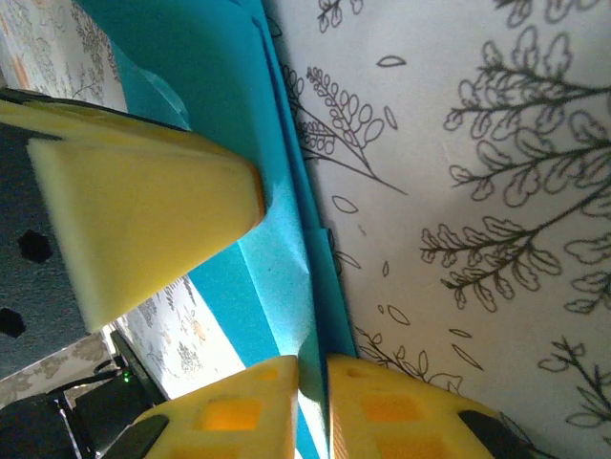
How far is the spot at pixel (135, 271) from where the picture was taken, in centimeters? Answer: 7.0 cm.
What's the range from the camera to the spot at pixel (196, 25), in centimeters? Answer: 8.3 cm.
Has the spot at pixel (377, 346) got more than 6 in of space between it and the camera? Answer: No.
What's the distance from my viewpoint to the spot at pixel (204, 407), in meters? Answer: 0.067 m.
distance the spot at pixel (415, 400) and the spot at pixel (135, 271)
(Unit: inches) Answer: 2.3 in.
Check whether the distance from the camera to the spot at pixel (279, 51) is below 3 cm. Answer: No.
